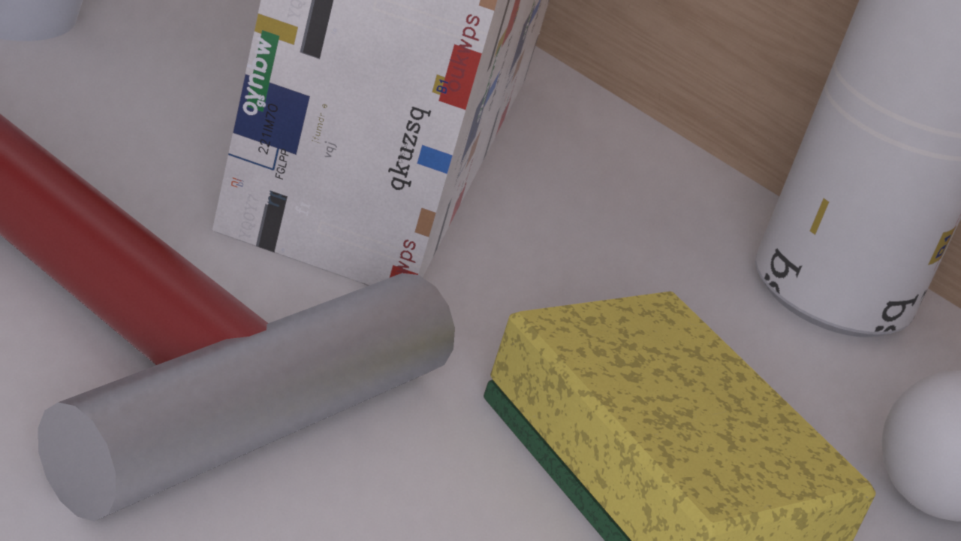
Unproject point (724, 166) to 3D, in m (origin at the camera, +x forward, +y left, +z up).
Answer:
(0.611, -0.086, 0.037)

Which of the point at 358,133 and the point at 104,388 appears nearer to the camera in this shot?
the point at 104,388

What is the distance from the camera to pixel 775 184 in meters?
0.602

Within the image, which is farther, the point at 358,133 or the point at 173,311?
the point at 358,133

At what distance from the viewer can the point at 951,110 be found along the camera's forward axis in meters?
0.487

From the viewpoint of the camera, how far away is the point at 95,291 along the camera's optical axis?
0.424m

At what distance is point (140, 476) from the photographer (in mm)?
368

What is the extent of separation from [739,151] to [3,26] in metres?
0.253

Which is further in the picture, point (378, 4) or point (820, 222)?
point (820, 222)

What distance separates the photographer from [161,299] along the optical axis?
0.414m

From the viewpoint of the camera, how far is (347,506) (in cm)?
40.3

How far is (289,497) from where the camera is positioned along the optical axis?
400 mm

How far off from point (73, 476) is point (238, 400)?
0.131 ft

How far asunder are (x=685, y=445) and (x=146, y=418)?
126mm

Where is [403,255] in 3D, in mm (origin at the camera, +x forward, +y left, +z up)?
(477, 21, 4)

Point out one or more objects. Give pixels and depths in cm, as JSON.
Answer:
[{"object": "hammer", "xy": [206, 340], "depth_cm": 40.6}]

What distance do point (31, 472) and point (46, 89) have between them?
182mm

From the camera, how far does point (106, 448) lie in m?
0.362
